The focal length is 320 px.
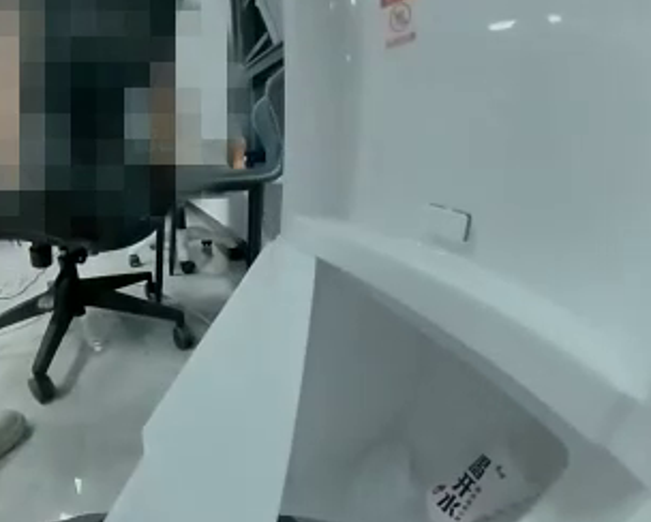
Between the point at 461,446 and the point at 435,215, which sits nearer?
the point at 435,215

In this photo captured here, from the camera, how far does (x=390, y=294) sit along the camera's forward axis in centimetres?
18.0

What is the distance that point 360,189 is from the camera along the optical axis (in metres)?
0.26

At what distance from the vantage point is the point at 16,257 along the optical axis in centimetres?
137.2

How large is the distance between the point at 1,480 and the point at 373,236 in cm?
67.3

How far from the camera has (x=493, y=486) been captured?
9.80 inches

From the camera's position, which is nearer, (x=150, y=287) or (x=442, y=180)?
(x=442, y=180)

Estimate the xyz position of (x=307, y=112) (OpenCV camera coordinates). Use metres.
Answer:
(-0.009, -0.114, 0.260)

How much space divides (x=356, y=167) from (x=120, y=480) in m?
0.55

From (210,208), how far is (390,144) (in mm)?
1888

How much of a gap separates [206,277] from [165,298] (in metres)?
0.27

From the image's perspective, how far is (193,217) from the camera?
1.77m

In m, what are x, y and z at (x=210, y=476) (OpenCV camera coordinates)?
(-0.026, 0.053, 0.064)

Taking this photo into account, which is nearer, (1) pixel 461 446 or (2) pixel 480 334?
(2) pixel 480 334

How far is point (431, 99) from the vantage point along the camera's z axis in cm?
19.4

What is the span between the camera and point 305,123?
0.859 ft

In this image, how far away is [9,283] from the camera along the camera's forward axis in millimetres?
1038

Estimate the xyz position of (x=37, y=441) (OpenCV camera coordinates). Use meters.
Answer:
(-0.525, 0.315, 0.374)

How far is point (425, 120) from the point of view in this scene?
20.0 cm

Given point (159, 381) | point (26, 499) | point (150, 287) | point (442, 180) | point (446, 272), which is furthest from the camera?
point (150, 287)

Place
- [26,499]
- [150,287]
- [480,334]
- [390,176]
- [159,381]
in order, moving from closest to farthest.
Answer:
1. [480,334]
2. [390,176]
3. [26,499]
4. [159,381]
5. [150,287]

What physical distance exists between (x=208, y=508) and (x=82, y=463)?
564 millimetres

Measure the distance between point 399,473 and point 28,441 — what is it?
2.164ft
